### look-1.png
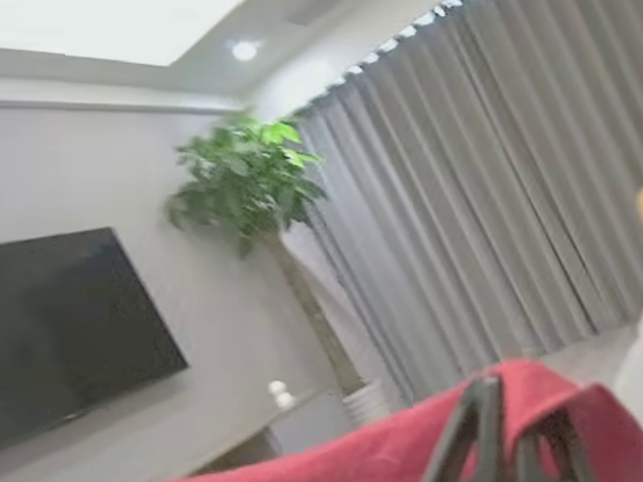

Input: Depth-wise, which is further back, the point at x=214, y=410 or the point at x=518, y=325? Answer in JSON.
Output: {"value": "point at x=518, y=325"}
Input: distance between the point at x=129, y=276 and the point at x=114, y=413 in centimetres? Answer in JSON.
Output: {"value_cm": 62}
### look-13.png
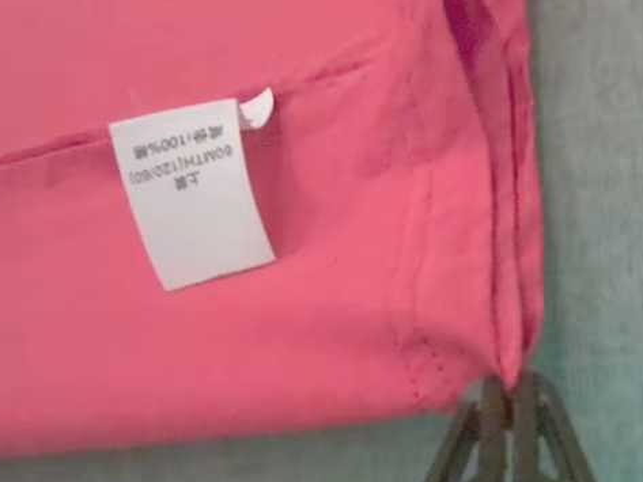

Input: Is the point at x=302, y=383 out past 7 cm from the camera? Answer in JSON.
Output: {"value": true}
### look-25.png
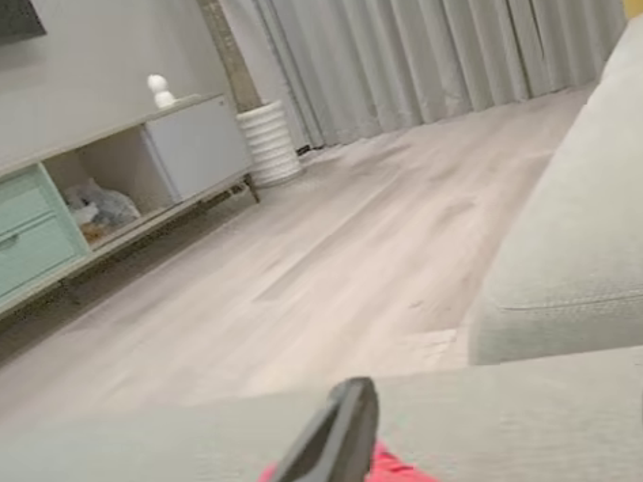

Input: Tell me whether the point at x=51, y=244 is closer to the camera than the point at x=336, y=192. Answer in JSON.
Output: {"value": true}
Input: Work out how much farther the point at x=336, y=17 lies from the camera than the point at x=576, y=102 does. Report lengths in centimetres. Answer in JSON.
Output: {"value_cm": 90}
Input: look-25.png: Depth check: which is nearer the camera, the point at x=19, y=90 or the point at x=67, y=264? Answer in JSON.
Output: {"value": "point at x=67, y=264"}
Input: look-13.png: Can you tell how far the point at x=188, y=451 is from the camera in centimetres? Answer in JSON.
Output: {"value_cm": 15}
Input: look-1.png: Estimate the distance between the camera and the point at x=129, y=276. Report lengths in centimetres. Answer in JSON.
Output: {"value_cm": 320}
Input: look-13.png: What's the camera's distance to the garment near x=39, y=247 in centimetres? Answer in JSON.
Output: {"value_cm": 19}
